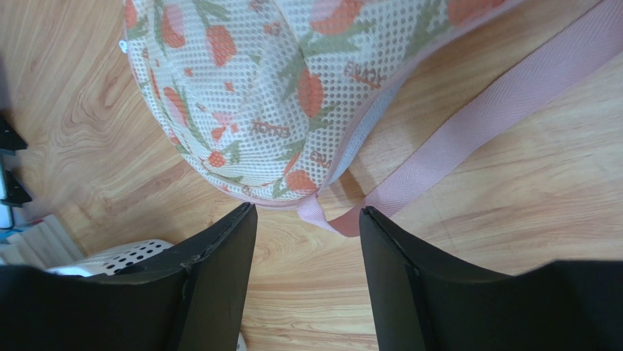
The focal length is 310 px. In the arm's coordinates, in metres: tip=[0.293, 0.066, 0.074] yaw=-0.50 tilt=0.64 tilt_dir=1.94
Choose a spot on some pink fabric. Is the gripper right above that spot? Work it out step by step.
Pink fabric: at (587, 44)
Where the gripper would land: (355, 161)
Offset right in the image ≈ 0.092 m
Offset up in the image ≈ 0.072 m
Image right, in the arm's axes = (cos(yaw), sin(yaw)) = (cos(-0.50), sin(-0.50)) = (0.878, -0.479)
Image up, in the arm's axes = (-sin(yaw), cos(yaw)) = (0.479, 0.878)
Move = offset right · image right + offset up · image up = 0.092 · (0.878, -0.479) + 0.072 · (0.479, 0.878) = (0.115, 0.019) m
New position = tip + move = (0.293, 0.066) + (0.115, 0.019) = (0.408, 0.085) m
Length of the move = √(0.115² + 0.019²) = 0.117 m
Lined up (within 0.02 m)? 0.117 ≥ 0.02, so no
